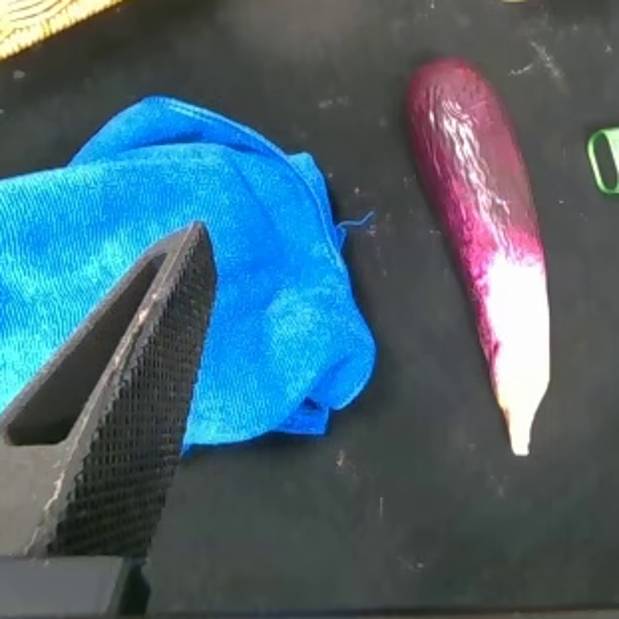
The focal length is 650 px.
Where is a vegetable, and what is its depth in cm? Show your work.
Location: (472, 170)
Endpoints: (434, 62), (546, 389)
Size in the image = √((546 - 434)² + (389 - 62)²) = 346 px
Physical size ≈ 14.9 cm
Distance from the camera = focal length × physical size / size in the image = 650 × 14.9 / 346 = 28.0 cm
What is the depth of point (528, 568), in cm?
27.1
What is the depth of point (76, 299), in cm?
20.4
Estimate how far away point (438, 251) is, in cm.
29.2
